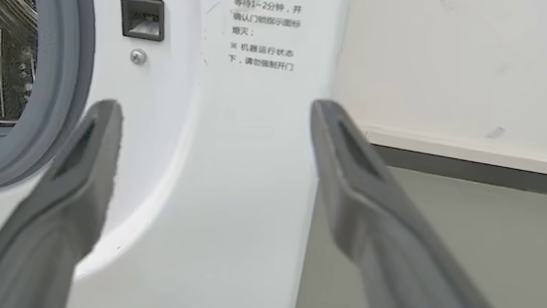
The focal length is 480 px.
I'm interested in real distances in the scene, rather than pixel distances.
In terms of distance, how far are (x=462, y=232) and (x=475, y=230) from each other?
2.3 centimetres

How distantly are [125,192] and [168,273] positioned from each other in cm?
5.9

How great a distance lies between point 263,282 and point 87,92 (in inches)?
6.09

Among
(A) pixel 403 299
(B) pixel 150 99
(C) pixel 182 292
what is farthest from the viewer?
(C) pixel 182 292

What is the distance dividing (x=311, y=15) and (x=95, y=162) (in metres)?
0.136

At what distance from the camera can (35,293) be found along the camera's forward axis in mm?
67

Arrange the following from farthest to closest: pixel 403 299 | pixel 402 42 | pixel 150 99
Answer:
1. pixel 402 42
2. pixel 150 99
3. pixel 403 299

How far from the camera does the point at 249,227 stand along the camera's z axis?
0.277m

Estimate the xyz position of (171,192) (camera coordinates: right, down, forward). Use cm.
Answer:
(-5.8, 2.2, 27.2)

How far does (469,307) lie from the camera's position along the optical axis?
0.072 meters

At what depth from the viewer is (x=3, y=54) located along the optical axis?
0.619 m

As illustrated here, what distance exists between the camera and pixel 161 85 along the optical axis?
0.253 meters

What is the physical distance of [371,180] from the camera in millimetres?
91

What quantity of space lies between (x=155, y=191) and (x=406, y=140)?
0.710 metres

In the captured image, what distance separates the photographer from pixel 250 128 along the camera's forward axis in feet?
0.777

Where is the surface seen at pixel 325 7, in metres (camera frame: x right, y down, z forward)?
(0.022, -0.061, 0.196)

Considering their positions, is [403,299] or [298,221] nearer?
[403,299]

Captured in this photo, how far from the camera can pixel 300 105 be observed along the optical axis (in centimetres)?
22.5

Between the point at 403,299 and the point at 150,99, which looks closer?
the point at 403,299

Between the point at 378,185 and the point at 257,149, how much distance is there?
0.510 feet

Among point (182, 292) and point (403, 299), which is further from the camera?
point (182, 292)

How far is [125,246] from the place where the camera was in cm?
30.6

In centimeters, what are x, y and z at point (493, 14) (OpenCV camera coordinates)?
(34.1, -22.0, 77.1)
